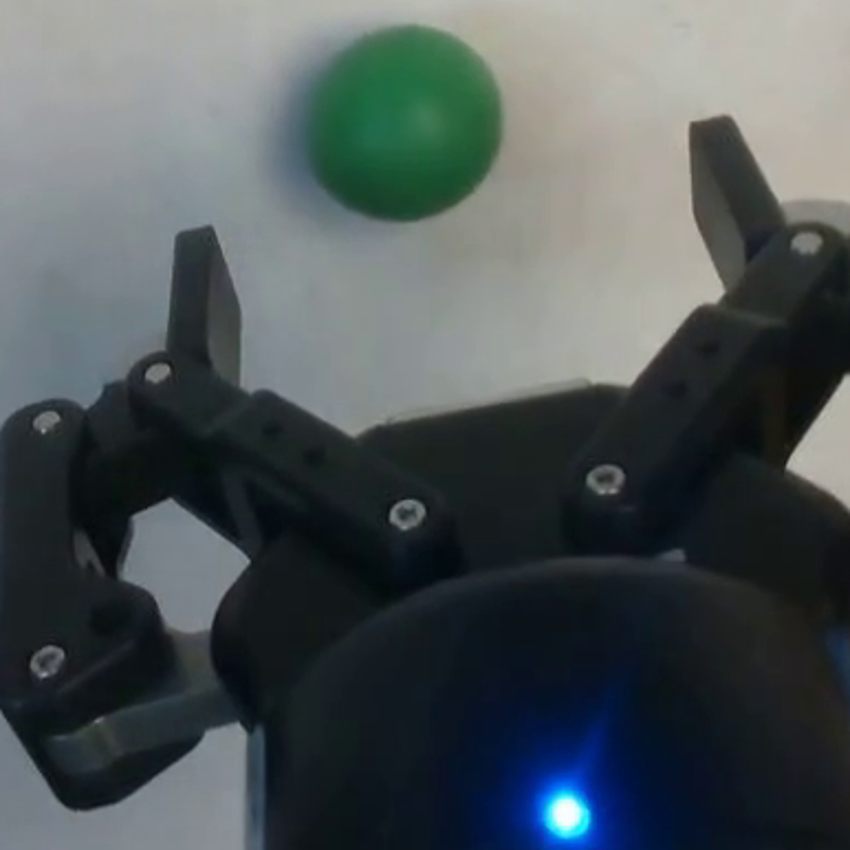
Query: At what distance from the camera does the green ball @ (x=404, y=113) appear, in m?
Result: Maybe 0.280 m.
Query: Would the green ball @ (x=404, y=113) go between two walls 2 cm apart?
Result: Nope
